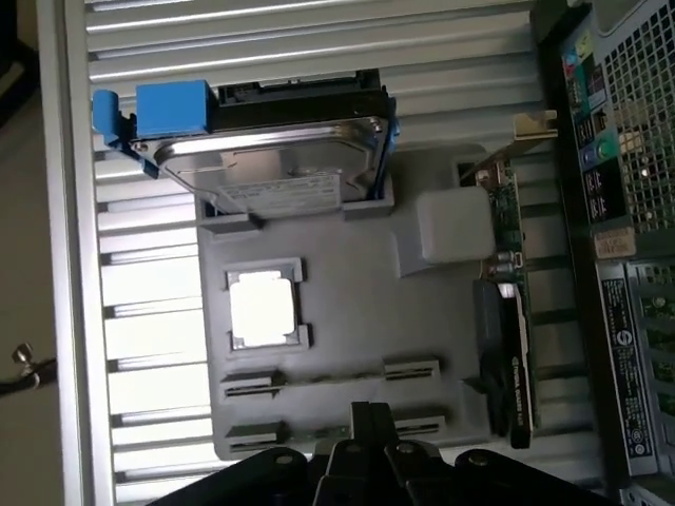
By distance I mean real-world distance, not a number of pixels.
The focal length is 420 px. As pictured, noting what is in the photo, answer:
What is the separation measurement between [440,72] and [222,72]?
17.0 centimetres

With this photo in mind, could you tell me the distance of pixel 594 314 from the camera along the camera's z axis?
0.285 m

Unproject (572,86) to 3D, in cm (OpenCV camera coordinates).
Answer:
(16.5, -12.0, 28.7)

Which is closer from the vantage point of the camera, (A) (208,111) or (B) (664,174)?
(A) (208,111)

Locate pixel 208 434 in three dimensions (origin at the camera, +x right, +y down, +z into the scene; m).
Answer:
(-0.093, 0.128, 0.299)

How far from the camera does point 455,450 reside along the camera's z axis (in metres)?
0.292

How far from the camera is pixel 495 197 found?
0.242 m

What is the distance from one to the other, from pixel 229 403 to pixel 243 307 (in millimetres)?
63

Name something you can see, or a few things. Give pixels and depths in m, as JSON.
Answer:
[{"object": "tray", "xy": [348, 317], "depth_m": 0.295}, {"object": "case", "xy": [622, 317], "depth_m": 0.282}, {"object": "sticks", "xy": [328, 377], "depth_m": 0.293}]

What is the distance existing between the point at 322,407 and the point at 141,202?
8.00 inches

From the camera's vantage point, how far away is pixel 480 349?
262 millimetres

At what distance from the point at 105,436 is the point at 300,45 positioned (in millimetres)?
330

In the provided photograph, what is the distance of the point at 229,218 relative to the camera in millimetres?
265

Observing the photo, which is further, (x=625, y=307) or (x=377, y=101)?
(x=625, y=307)

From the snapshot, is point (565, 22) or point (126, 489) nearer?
point (565, 22)

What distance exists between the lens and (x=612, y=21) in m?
0.245

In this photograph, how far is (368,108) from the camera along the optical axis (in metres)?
0.154

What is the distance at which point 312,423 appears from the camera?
0.291 metres
